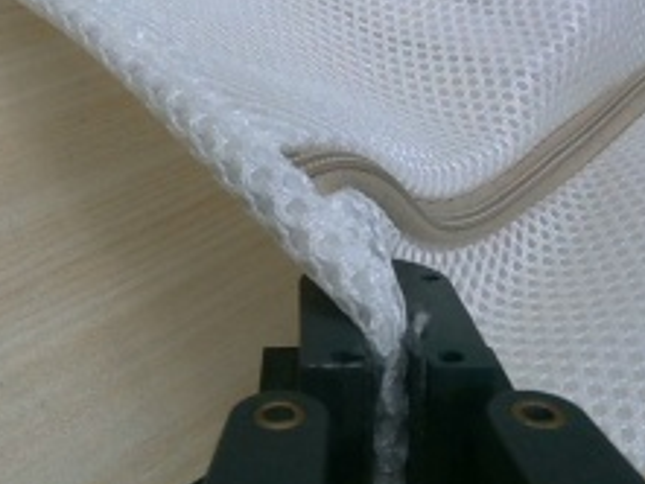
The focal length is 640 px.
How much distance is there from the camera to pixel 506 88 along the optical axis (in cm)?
19.2

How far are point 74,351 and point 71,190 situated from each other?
0.040 m

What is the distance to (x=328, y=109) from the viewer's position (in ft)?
0.575

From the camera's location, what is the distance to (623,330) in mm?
150

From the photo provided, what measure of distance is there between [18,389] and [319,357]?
74 millimetres

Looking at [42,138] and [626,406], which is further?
[42,138]

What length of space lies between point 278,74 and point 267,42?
0.013 m

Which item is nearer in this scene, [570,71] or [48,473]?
[48,473]

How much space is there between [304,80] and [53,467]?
11.8 centimetres

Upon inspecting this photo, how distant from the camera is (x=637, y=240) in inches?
6.85

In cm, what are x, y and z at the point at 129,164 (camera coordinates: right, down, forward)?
(-4.7, -1.9, 15.6)

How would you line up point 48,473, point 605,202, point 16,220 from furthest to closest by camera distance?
point 605,202, point 16,220, point 48,473

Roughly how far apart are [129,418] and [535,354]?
0.301 feet

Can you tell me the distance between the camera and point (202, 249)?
0.497ft

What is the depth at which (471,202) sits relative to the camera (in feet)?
0.553

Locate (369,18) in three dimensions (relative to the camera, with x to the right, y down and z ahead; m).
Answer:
(0.015, -0.070, 0.203)

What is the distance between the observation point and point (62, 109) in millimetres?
158

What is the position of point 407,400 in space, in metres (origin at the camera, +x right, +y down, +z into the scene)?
(0.012, 0.022, 0.087)

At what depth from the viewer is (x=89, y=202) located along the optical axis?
0.484ft

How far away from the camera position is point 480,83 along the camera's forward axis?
19.3cm

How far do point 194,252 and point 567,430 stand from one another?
0.102m

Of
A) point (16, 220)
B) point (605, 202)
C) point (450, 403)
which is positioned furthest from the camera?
point (605, 202)

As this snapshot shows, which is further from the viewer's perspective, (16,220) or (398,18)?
(398,18)
